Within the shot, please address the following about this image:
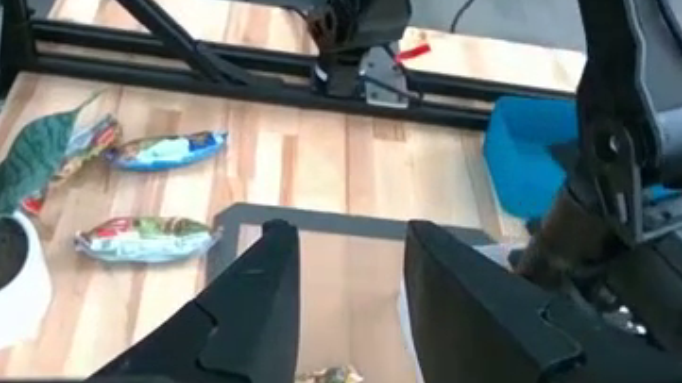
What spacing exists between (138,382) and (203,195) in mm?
592

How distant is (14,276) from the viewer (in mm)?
451

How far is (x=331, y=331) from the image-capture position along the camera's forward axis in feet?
1.820

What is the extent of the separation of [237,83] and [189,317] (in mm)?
645

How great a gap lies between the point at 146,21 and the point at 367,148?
0.905 feet

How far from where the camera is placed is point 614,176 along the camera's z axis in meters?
0.373

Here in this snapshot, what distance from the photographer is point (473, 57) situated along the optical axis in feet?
2.746

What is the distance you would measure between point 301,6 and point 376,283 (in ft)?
4.700

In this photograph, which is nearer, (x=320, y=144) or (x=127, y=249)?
(x=127, y=249)

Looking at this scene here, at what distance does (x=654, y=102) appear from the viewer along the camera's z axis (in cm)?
35.6

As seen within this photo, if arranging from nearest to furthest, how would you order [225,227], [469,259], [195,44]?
[469,259] → [225,227] → [195,44]

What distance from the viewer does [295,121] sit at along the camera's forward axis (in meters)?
0.704

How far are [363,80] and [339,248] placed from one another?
213 mm

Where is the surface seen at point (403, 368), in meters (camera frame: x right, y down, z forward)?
(0.053, 0.153, 0.548)

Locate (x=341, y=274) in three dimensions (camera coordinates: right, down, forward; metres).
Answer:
(-0.001, 0.078, 0.592)

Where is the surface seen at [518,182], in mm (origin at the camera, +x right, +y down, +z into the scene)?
(186, -11, 660)

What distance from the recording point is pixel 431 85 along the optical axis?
2.492 feet

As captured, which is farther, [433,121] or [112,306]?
[433,121]

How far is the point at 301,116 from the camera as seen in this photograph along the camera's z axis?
0.709 metres

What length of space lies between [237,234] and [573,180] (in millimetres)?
318

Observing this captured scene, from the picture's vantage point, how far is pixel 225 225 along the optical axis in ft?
1.962

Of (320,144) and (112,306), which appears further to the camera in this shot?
(320,144)

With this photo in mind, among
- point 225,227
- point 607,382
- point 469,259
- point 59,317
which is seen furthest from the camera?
point 225,227
